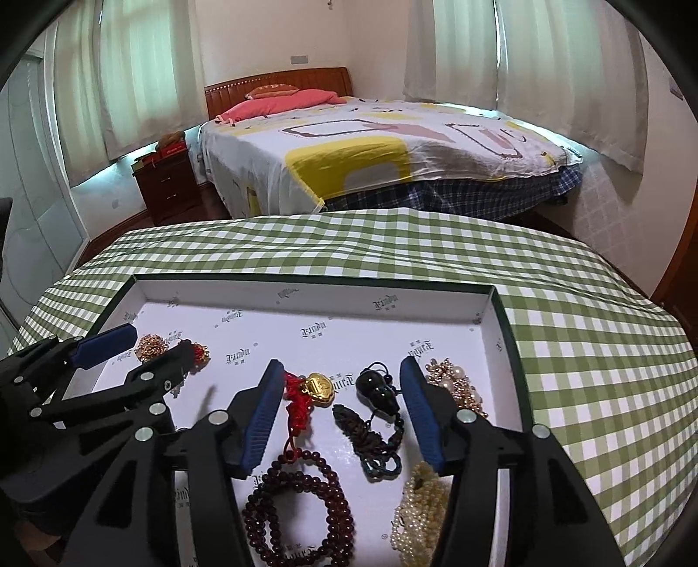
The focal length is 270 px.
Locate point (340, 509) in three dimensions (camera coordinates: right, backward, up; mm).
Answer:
(0, -96, -97)

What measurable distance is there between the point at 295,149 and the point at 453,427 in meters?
0.411

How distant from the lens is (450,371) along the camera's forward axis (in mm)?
146

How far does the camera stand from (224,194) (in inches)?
39.93

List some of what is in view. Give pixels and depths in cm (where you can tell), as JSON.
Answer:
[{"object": "gold lock-shaped charm", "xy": [312, 392], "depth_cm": 14.9}, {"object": "dark red bead bracelet", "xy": [301, 510]}, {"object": "dark braided cord", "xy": [361, 438]}]

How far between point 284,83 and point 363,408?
2.567 m

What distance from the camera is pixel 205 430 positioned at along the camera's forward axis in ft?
0.226

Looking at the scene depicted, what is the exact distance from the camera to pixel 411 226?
1.051 ft

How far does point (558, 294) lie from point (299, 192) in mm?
343

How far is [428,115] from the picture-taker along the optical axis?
792mm

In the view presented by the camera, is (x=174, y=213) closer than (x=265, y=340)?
No

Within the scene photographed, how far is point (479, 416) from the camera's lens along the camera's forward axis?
0.074 metres

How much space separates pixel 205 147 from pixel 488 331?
1.767 m

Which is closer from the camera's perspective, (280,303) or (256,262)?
(280,303)

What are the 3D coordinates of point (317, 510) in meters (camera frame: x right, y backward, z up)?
(-0.011, -0.105, -0.107)

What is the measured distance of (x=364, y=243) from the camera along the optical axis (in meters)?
0.298

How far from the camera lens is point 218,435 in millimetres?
69

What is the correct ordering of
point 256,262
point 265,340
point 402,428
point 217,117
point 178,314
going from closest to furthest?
point 402,428
point 265,340
point 178,314
point 256,262
point 217,117
